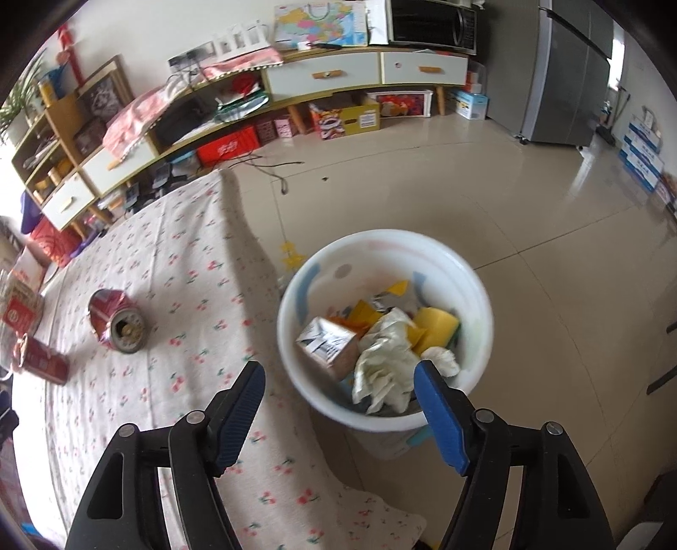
Query: In this picture, how far from the camera is the white bin @ (455, 282) in cm?
Result: 24.1
Query: which of the surface at (351, 93) and the small carton @ (328, 345) does the camera see from farther away
Result: surface at (351, 93)
Query: Checking: how far is the crushed can @ (116, 322) from my camera right now in cm?
Result: 17.7
Query: distance camera the surface at (319, 225)
Answer in cm.
Result: 69.9
Query: Tell me how far into the scene the crumpled white tissue @ (387, 364) sits, measured from the camera. Answer in cm.
Result: 20.7
Query: Please report the distance between the lens and the surface at (421, 446). Answer in cm.
Result: 41.0
Query: Let me know the depth of the surface at (403, 111). Answer in cm.
Result: 101.6
Query: Is it the surface at (408, 406) or the surface at (460, 313) that's closer to the camera?
Result: surface at (408, 406)
